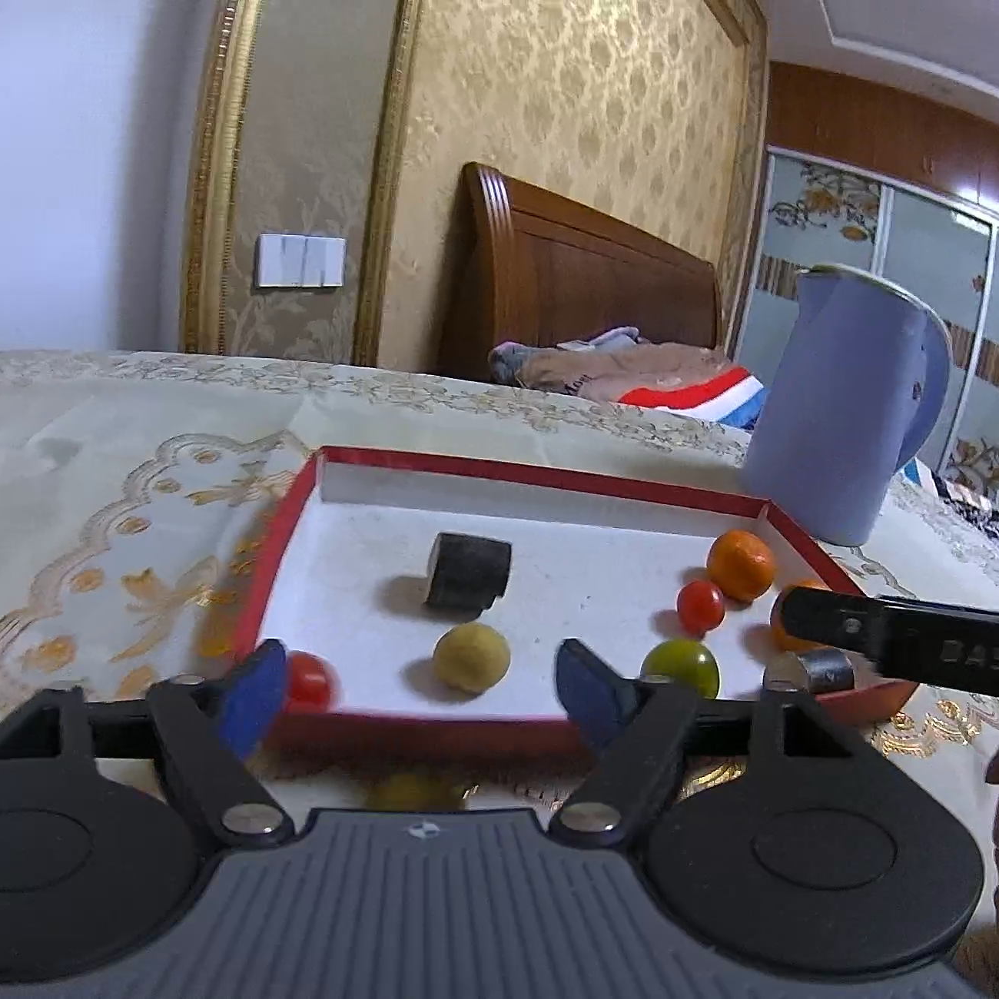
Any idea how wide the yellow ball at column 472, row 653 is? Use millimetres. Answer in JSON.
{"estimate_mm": 29}
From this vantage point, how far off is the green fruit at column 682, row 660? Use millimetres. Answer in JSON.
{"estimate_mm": 204}
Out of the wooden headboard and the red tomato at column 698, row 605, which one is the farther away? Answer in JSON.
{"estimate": "wooden headboard"}
